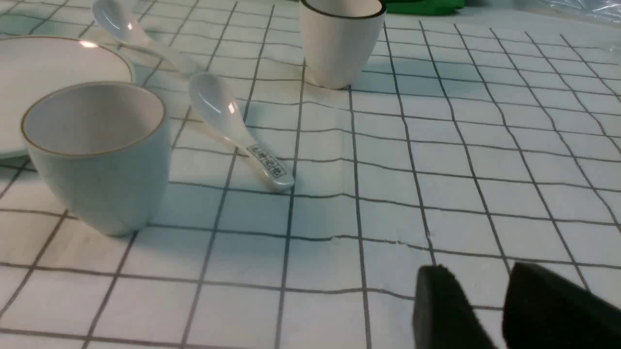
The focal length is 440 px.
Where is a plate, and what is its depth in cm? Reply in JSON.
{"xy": [49, 72], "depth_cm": 38.7}
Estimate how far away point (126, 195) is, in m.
0.24
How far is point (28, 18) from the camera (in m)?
0.48
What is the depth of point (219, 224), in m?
0.29
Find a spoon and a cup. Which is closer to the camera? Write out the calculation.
Spoon: at (126, 29), depth: about 47.8 cm
Cup: at (96, 154), depth: about 21.5 cm
Compare the depths: 21.5 < 47.8
Answer: cup
